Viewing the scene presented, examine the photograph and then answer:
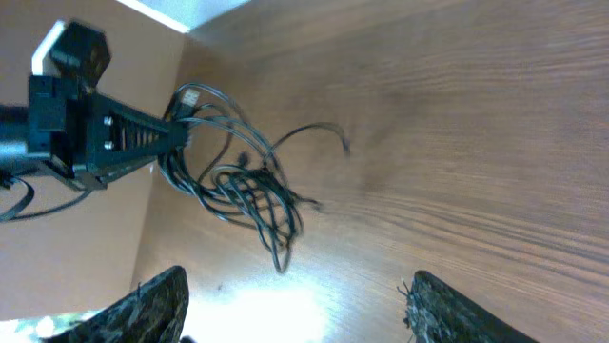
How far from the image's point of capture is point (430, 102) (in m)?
0.358

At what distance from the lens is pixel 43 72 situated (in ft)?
0.799

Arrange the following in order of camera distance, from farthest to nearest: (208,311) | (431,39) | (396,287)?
1. (208,311)
2. (431,39)
3. (396,287)

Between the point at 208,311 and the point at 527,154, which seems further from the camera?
the point at 208,311

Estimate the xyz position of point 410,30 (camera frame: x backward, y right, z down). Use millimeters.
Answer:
(-392, 139, -178)

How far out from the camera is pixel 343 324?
0.386 m

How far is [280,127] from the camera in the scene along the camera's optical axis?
540 millimetres

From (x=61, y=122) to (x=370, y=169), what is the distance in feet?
1.041

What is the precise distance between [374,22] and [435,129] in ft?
0.627

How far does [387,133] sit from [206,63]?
58.6 cm

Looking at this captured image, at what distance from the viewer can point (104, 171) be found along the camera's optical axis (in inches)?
9.53

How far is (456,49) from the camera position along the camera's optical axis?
0.348 meters

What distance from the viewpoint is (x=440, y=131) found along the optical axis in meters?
0.344

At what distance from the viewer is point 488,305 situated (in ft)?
0.929

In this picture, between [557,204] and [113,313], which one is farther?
[557,204]

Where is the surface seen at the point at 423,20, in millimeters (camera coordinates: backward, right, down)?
(-382, 152, -187)

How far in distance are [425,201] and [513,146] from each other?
9.9 centimetres

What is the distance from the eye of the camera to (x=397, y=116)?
1.261ft

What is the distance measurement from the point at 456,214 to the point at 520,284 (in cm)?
7.9

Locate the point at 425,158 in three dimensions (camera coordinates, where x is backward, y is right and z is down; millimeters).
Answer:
(-349, 141, -13)

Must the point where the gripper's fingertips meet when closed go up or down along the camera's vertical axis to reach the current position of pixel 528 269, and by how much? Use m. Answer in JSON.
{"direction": "down", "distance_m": 0.052}

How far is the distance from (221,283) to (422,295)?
559mm

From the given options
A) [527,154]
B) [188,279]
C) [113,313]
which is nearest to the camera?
[113,313]

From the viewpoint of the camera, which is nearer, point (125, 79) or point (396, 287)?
point (396, 287)

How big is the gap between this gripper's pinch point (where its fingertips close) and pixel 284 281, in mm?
397

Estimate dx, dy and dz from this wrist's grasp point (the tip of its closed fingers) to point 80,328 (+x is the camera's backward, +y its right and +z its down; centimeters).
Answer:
(3.7, -4.2, -0.5)

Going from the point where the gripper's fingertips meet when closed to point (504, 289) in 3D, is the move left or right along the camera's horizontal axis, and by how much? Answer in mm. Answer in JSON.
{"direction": "right", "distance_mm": 184}
